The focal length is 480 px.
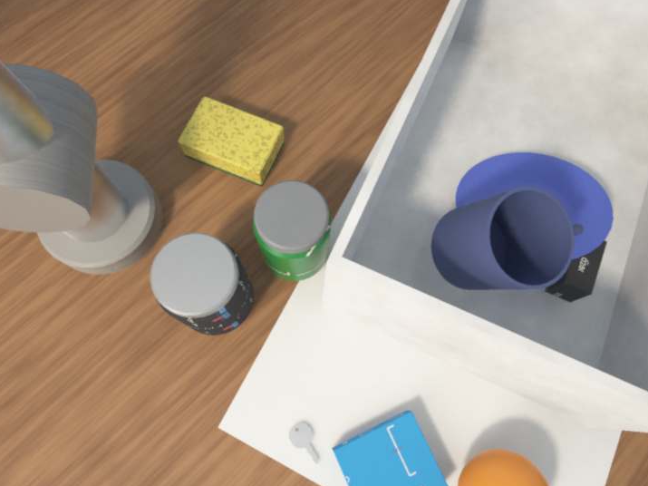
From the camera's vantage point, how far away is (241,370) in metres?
0.49

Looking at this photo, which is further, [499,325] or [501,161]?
[501,161]

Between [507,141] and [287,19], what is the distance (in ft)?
1.07

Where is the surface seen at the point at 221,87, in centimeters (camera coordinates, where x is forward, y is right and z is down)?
(59.8, -12.7, -19.3)

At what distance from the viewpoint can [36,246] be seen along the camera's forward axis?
0.53 metres

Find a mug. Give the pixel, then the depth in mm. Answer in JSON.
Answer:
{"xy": [516, 242], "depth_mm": 456}

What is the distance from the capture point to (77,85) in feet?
1.28

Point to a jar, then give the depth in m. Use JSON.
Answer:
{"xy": [293, 229], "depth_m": 0.422}

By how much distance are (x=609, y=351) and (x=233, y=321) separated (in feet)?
1.27

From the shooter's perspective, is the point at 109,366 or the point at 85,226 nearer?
the point at 85,226

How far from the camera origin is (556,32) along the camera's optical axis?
0.55 metres

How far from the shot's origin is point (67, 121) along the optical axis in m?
0.38

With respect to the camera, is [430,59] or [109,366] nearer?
[430,59]

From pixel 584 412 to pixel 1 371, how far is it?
22.39 inches

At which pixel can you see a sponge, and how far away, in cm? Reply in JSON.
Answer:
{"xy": [232, 140], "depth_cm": 53.4}

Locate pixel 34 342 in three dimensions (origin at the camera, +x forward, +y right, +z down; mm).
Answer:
(495, -300, 103)

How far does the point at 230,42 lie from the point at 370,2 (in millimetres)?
195

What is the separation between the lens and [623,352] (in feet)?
1.52

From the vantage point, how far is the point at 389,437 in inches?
17.60

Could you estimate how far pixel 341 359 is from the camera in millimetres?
495
